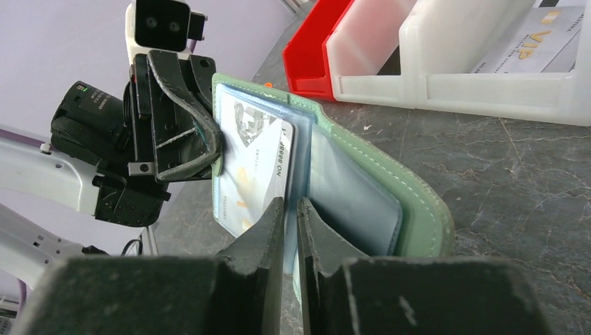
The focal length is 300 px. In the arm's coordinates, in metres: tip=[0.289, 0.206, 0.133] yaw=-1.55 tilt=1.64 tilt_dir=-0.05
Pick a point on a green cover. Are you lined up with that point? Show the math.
Green cover: pixel (427, 236)
Where the gripper would land if lowered vertically: (290, 202)
Gap right in the image ≈ 0.055 m
Gap up in the image ≈ -0.040 m
Image right, in the arm's axes = (cos(yaw), sin(yaw)) = (cos(-1.55), sin(-1.55)) = (0.021, -1.000)
Image up, in the arm's axes = (-sin(yaw), cos(yaw)) = (1.000, 0.021)
Move = gap right × image right + gap up × image up = 0.055 × (0.021, -1.000) + (-0.040) × (1.000, 0.021) = (-0.039, -0.056) m
New position = tip + move = (0.289, 0.206) + (-0.039, -0.056) = (0.250, 0.150) m
Distance to move = √((-0.039)² + (-0.056)²) = 0.068 m
Lined up (within 0.02 m)? 0.068 ≥ 0.02, so no
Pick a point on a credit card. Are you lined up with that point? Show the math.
Credit card: pixel (251, 181)
Where the gripper would land if lowered vertically: (290, 202)
Gap right in the image ≈ -0.017 m
Gap up in the image ≈ 0.016 m
Image right, in the arm's axes = (cos(yaw), sin(yaw)) = (cos(-1.55), sin(-1.55)) = (0.021, -1.000)
Image up, in the arm's axes = (-sin(yaw), cos(yaw)) = (1.000, 0.021)
Move = gap right × image right + gap up × image up = -0.017 × (0.021, -1.000) + 0.016 × (1.000, 0.021) = (0.016, 0.017) m
New position = tip + move = (0.289, 0.206) + (0.016, 0.017) = (0.305, 0.223) m
Distance to move = √(0.016² + 0.017²) = 0.023 m
Lined up (within 0.02 m)? 0.023 ≥ 0.02, so no
